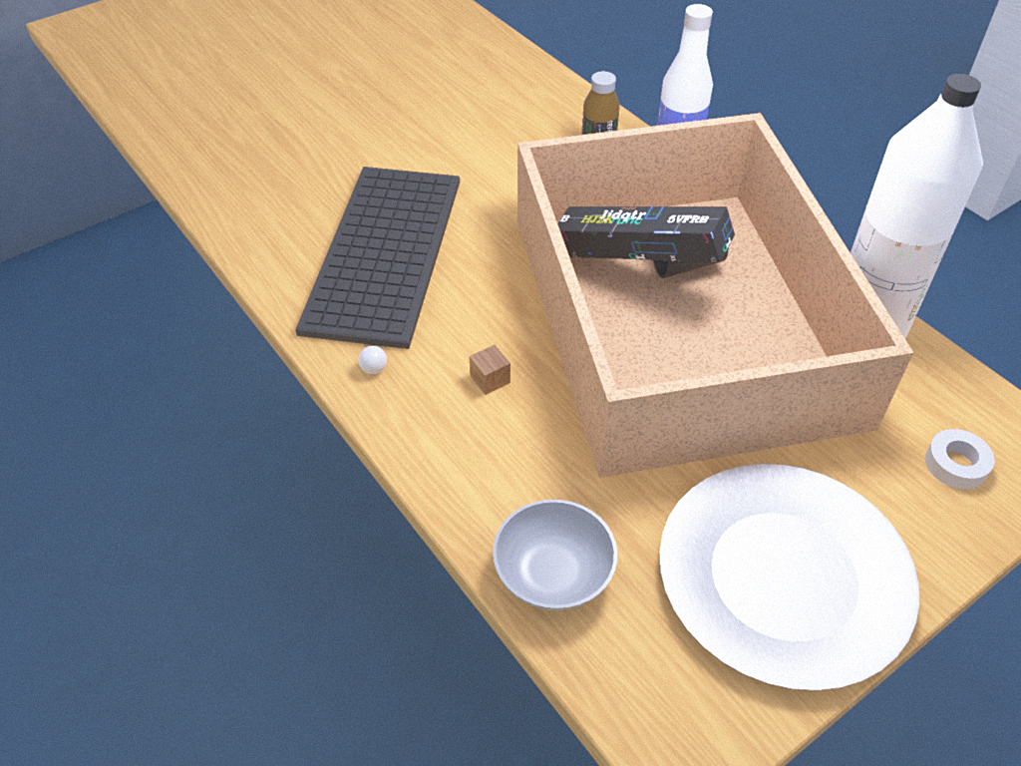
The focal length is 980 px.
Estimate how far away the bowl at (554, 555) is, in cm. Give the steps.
True span ≈ 11.2 cm
Opposite edges: (494, 555), (616, 555)
Apparent span = 616 − 494 = 122 px
Depth = focal length × true span / apparent span = 980 × 11.2 / 122 = 90.0 cm
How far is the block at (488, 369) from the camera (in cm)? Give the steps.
True span ≈ 4.5 cm
Opposite edges: (471, 378), (508, 360)
Apparent span = √((508 − 471)² + (378 − 360)²) = 41 px
Depth = focal length × true span / apparent span = 980 × 4.5 / 41 = 107.6 cm
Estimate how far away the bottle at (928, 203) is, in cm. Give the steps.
True span ≈ 8.6 cm
Opposite edges: (877, 180), (960, 217)
Apparent span = √((960 − 877)² + (217 − 180)²) = 91 px
Depth = focal length × true span / apparent span = 980 × 8.6 / 91 = 92.6 cm
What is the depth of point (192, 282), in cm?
212.1
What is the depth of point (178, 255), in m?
2.18
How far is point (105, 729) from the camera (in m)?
1.48
